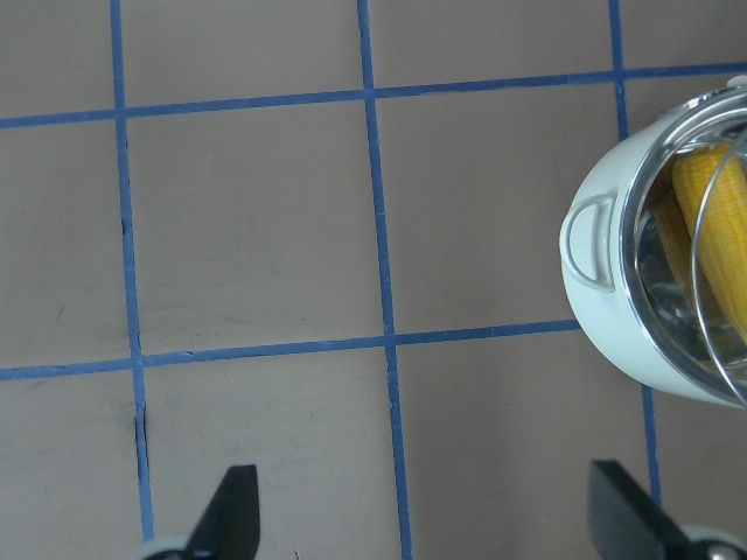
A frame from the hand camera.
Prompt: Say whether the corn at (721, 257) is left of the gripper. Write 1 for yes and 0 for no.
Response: 0

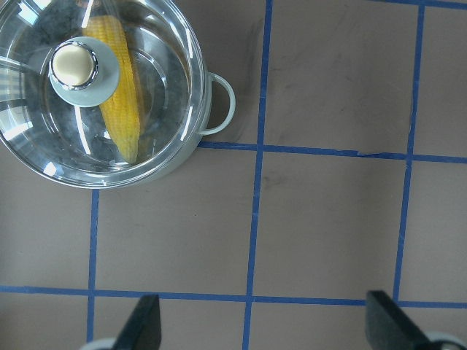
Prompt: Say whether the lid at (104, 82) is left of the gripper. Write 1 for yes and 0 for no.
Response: 1

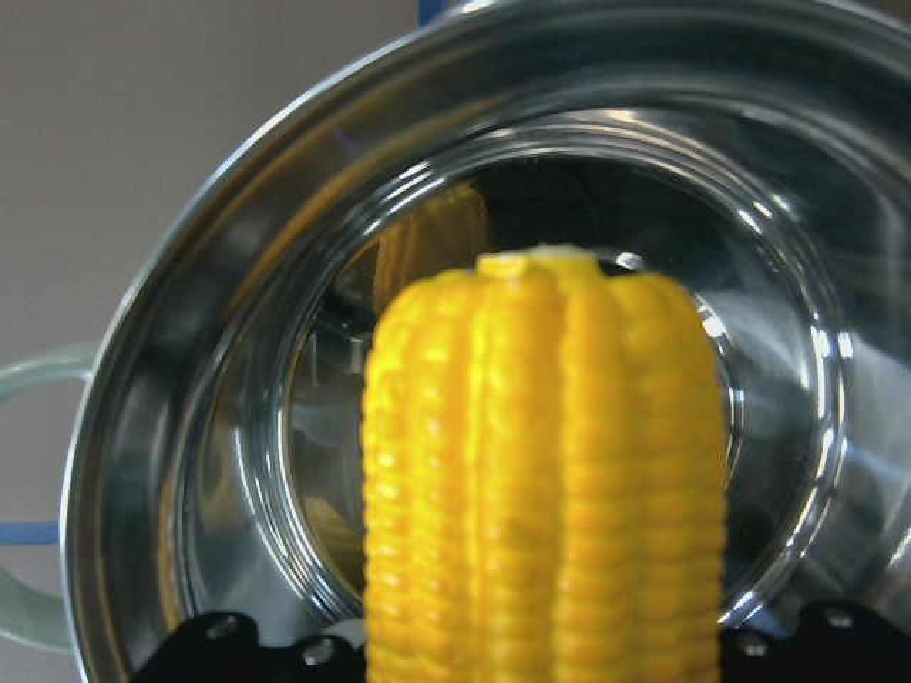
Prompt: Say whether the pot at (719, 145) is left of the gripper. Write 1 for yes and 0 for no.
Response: 0

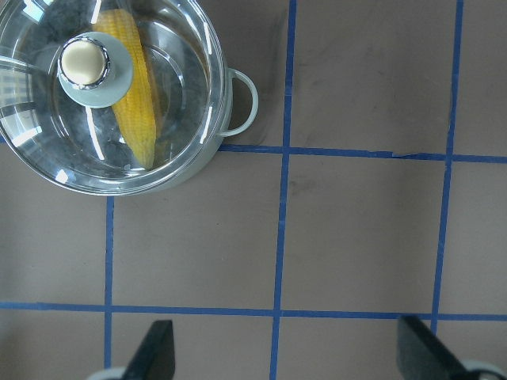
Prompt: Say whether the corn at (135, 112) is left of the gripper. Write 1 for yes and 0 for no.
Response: 1

